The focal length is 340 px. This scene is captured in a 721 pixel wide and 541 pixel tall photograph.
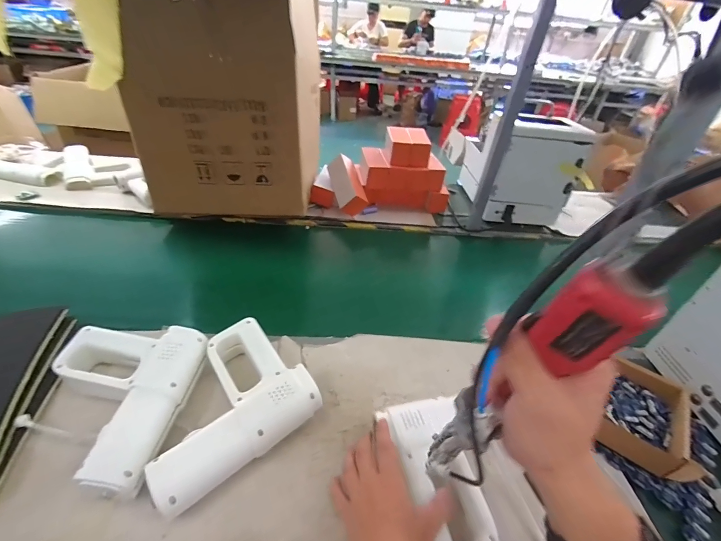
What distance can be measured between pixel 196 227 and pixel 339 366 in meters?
0.620

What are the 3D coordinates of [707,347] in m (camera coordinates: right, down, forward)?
(0.539, 0.119, 0.528)

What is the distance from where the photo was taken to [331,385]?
1.782 ft

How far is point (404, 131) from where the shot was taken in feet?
3.490

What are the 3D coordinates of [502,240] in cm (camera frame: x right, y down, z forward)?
(41.7, -8.7, 99.8)

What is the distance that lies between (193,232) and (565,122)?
3.420ft

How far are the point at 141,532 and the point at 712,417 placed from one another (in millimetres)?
790

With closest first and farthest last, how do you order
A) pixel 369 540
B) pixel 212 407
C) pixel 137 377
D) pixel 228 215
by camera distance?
pixel 369 540
pixel 137 377
pixel 212 407
pixel 228 215

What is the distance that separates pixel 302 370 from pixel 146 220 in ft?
2.426

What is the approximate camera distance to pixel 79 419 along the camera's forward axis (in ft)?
1.563

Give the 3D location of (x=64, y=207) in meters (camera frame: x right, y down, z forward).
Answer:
(-0.793, -0.168, 0.912)

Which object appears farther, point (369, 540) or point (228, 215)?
point (228, 215)

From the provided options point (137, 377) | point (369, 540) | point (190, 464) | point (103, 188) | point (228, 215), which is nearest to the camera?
point (369, 540)

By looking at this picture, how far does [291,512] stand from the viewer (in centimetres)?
40.3

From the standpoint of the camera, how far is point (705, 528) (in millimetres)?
418

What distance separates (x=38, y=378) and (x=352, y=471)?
449 millimetres

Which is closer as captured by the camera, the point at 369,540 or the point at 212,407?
the point at 369,540

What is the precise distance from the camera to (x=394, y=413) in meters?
0.449

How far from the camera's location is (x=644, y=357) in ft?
2.062

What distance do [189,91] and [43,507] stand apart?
2.347ft

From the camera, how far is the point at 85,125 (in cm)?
153.8

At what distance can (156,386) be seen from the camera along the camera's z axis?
0.439 metres

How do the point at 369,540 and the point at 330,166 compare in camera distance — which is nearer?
the point at 369,540
